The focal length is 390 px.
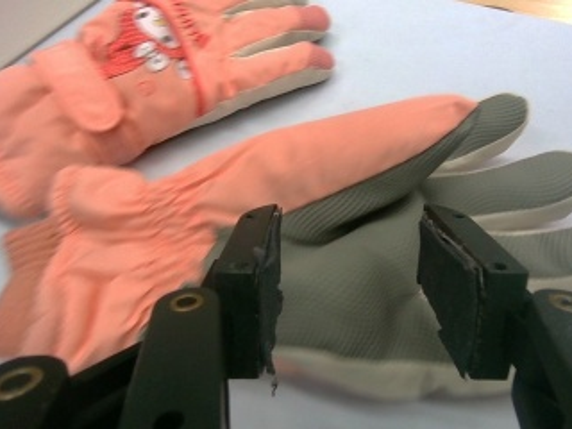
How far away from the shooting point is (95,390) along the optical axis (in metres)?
0.062

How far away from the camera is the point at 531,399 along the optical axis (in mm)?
62

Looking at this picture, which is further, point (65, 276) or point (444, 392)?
point (65, 276)

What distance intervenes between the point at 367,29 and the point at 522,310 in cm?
23.4

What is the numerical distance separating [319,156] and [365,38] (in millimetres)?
129

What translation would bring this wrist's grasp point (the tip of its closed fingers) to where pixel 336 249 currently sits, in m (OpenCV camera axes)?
(0.002, 0.007, 0.039)

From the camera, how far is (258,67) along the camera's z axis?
21.1 cm

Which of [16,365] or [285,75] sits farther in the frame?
[285,75]

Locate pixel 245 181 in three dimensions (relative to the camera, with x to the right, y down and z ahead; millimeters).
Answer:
(-17, -15, 174)

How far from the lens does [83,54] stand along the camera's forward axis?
0.200m

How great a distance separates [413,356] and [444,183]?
3.22 inches

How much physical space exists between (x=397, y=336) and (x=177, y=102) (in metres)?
0.151

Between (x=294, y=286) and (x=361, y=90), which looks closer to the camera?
(x=294, y=286)

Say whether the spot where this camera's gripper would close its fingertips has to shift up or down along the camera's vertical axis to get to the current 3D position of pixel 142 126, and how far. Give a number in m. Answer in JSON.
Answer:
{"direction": "up", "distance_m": 0.050}

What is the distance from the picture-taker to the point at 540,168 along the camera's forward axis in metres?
0.159

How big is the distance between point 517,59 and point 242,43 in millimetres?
162

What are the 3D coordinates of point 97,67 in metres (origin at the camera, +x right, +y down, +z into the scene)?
(-0.092, -0.072, 0.197)

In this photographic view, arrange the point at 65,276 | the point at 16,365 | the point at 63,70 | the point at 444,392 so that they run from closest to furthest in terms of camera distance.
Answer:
the point at 16,365 → the point at 444,392 → the point at 65,276 → the point at 63,70

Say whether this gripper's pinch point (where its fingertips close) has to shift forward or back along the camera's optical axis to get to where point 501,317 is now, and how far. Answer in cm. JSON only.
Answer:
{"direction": "back", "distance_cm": 4.4}

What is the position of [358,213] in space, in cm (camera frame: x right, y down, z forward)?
(3.0, 0.0, 16.1)

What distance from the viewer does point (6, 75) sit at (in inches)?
7.80

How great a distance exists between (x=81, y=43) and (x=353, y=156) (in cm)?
15.3

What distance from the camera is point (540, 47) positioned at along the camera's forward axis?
22.2 cm

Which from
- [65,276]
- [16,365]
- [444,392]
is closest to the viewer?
[16,365]

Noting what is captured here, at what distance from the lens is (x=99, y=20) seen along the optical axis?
209mm

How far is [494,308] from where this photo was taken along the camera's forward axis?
6.7 cm

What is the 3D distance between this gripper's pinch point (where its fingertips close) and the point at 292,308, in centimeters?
3.3
